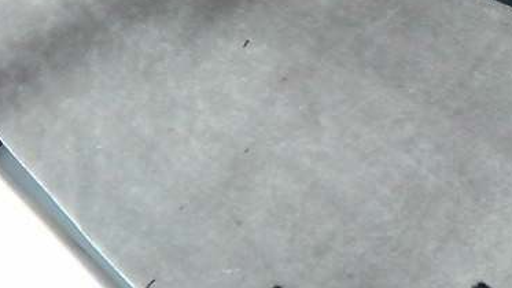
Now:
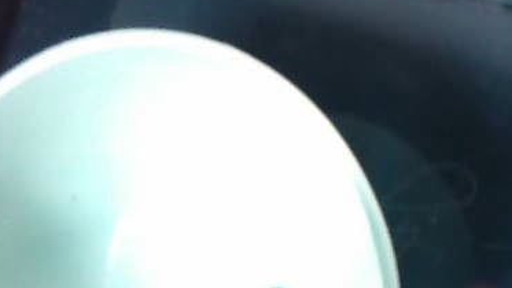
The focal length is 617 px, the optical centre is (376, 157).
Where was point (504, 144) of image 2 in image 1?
out of view
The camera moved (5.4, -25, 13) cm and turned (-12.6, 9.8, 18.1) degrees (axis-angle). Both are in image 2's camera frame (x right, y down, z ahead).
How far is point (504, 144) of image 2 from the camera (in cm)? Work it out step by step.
Match in image 1: out of view, so can't triangulate
Depth ≈ 16.8 cm
